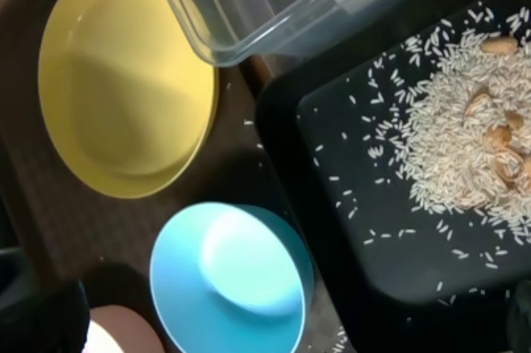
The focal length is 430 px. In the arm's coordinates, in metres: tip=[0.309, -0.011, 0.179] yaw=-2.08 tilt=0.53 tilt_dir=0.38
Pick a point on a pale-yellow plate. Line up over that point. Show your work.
Pale-yellow plate: at (128, 84)
Where the gripper would land: (420, 190)
Gap right in the image: about -0.234 m
Gap up in the image: about 0.070 m
Image right, in the arm's axes = (cos(yaw), sin(yaw)) = (cos(-2.08), sin(-2.08)) = (-0.487, -0.873)
Image up, in the arm's axes = (-sin(yaw), cos(yaw)) = (0.873, -0.487)
Move = gap right * image right + gap up * image up = -0.234 * (-0.487, -0.873) + 0.070 * (0.873, -0.487) = (0.175, 0.170) m
New position = tip + move = (0.309, -0.011) + (0.175, 0.170) = (0.484, 0.159) m
Distance to move = sqrt(0.175^2 + 0.170^2) = 0.244 m
Lined up to begin with (within 0.02 m)? 0.244 >= 0.02, so no
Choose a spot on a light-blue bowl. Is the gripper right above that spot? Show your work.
Light-blue bowl: at (231, 261)
Where the gripper would land: (420, 190)
Gap right in the image: about -0.138 m
Gap up in the image: about -0.065 m
Image right, in the arm's axes = (cos(yaw), sin(yaw)) = (cos(-2.08), sin(-2.08)) = (-0.487, -0.873)
Image up, in the arm's axes = (-sin(yaw), cos(yaw)) = (0.873, -0.487)
Move = gap right * image right + gap up * image up = -0.138 * (-0.487, -0.873) + (-0.065) * (0.873, -0.487) = (0.010, 0.152) m
New position = tip + move = (0.309, -0.011) + (0.010, 0.152) = (0.319, 0.141) m
Distance to move = sqrt(0.010^2 + 0.152^2) = 0.152 m
Lined up (within 0.02 m)? 0.152 >= 0.02, so no
